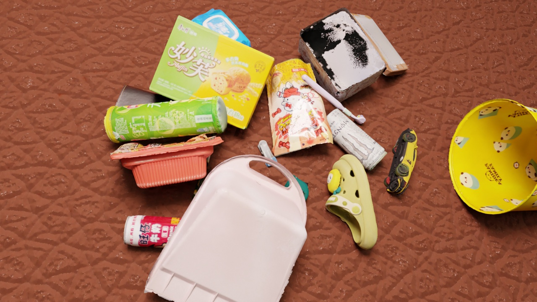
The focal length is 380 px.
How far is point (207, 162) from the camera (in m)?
0.768
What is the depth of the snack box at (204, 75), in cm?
78.4
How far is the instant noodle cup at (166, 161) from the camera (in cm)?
69.9
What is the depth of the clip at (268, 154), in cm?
80.6
